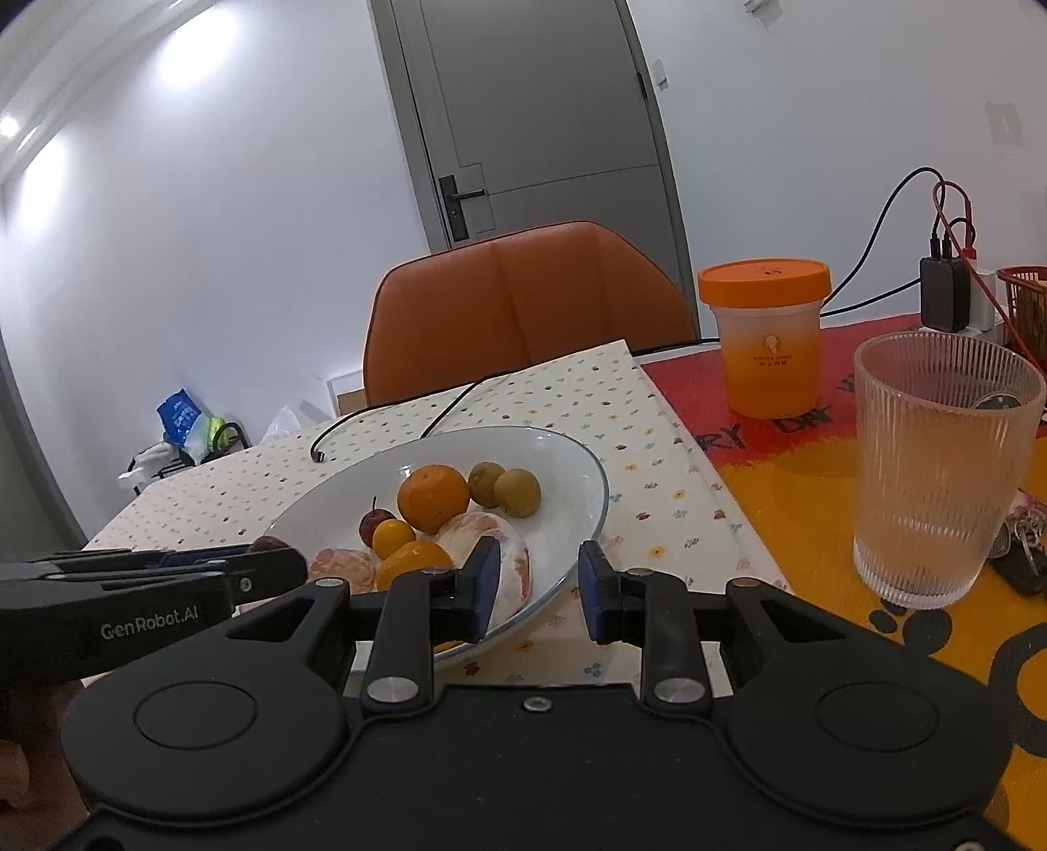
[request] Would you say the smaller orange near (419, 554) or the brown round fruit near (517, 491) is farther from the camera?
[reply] brown round fruit
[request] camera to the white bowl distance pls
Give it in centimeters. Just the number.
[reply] 29.5
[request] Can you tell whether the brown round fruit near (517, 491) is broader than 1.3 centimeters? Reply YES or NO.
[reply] YES.
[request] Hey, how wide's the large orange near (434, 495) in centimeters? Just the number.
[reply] 4.3
